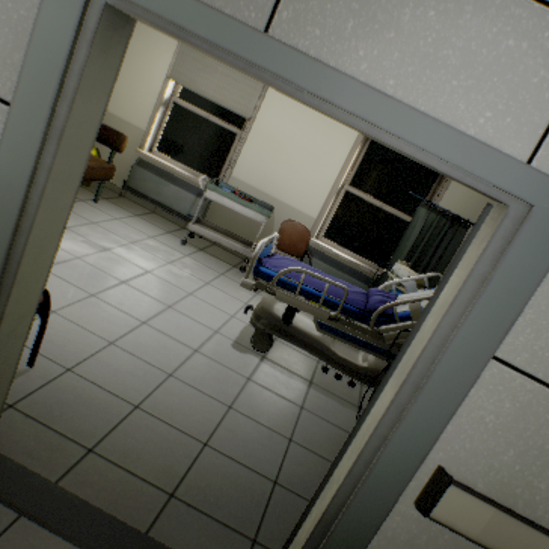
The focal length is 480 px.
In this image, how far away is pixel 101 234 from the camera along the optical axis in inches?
218

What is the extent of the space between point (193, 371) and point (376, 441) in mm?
2284

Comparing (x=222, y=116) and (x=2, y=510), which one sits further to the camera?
(x=222, y=116)

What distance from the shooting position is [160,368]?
364 cm

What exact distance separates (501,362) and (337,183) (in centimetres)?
511

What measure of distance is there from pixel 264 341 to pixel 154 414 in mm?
1523

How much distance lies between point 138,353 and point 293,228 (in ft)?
10.3

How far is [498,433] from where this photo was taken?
5.37 ft

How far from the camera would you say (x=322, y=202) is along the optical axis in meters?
6.58

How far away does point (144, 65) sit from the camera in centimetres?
676

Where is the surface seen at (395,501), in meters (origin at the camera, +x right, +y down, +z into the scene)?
(0.45, 0.84, 1.74)

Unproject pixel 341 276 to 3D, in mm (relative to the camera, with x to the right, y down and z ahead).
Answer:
(947, 34, 6591)

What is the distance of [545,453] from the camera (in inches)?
63.5

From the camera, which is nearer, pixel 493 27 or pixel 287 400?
pixel 493 27

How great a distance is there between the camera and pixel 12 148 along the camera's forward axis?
179 cm

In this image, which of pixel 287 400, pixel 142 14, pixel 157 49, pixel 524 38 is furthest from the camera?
pixel 157 49

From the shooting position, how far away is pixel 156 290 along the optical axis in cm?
482

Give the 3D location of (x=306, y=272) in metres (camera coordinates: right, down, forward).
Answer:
(0.29, -0.02, 4.15)

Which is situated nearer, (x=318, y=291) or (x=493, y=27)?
(x=493, y=27)

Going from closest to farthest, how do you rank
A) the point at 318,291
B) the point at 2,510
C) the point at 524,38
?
the point at 524,38, the point at 2,510, the point at 318,291

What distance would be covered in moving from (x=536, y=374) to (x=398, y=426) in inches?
19.5

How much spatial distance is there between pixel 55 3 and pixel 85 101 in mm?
307

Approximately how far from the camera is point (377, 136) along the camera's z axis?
1.52 meters
